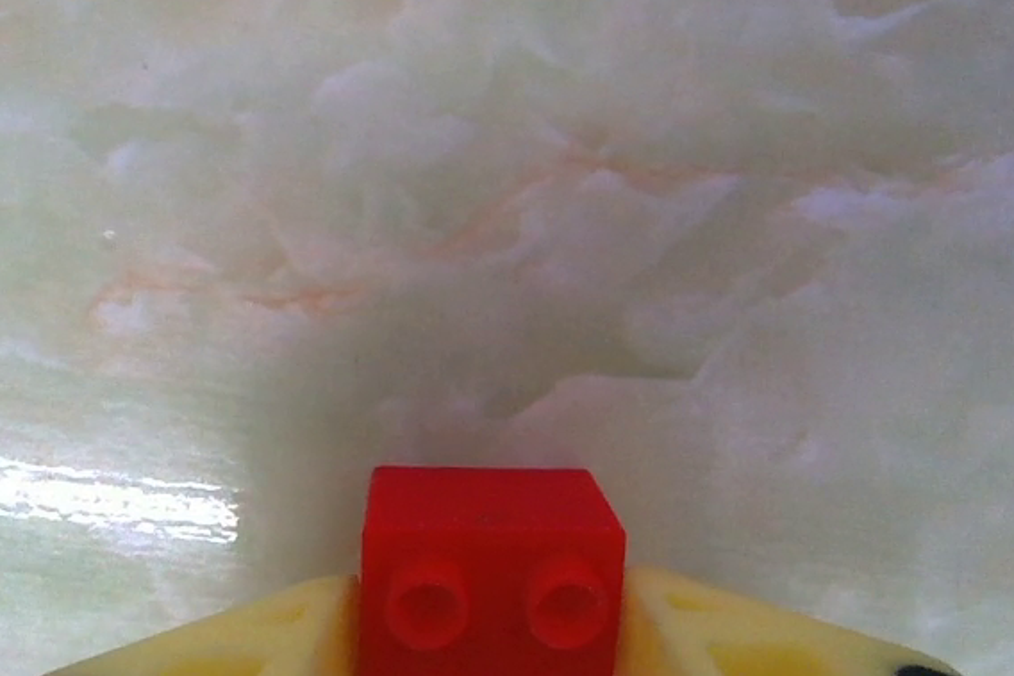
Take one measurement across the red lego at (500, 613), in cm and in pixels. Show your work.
Actual size ≈ 3.1 cm
Endpoints: (362, 612), (619, 615)
Size in pixels = √((619 - 362)² + (615 - 612)²) = 257 px
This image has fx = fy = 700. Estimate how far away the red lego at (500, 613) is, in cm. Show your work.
Depth = focal length × actual size / size in pixels = 700 × 3.1 / 257 = 8.4 cm
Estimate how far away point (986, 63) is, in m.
0.094
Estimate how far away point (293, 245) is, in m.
0.093
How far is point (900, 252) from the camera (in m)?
0.099
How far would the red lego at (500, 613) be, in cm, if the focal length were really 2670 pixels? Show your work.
Depth = focal length × actual size / size in pixels = 2670 × 3.1 / 257 = 32.2 cm
